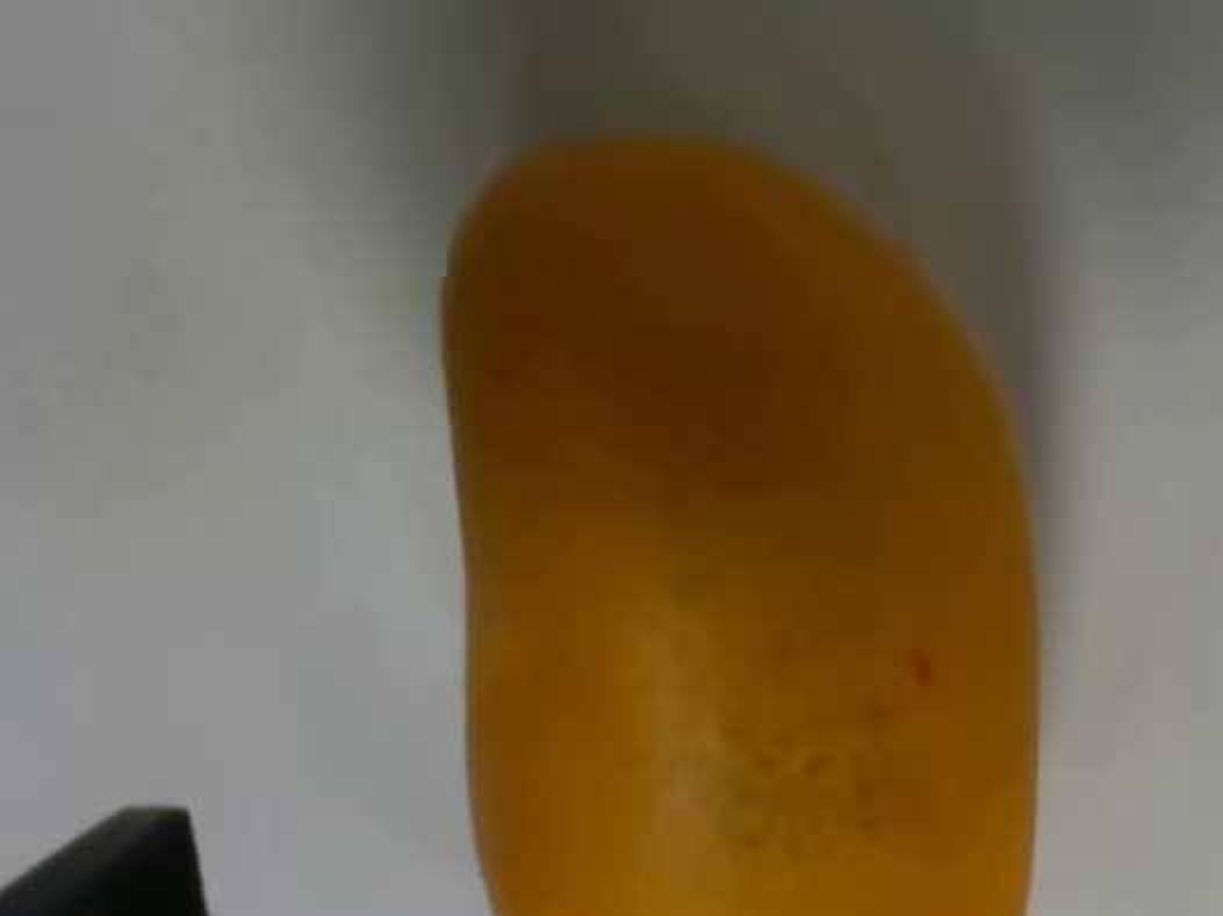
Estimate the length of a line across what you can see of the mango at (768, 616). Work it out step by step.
Physical size ≈ 5.2 cm
Opposite edges: (471, 633), (1033, 602)
Size in pixels = √((1033 − 471)² + (633 − 602)²) = 563 px
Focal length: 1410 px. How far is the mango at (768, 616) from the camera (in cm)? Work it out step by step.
Distance from the camera = focal length × physical size / size in pixels = 1410 × 5.2 / 563 = 13.0 cm
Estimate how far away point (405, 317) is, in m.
0.17
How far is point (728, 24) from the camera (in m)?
0.15
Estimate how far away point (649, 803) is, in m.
0.12
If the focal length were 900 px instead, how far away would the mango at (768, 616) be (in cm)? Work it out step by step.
Distance from the camera = focal length × physical size / size in pixels = 900 × 5.2 / 563 = 8.3 cm
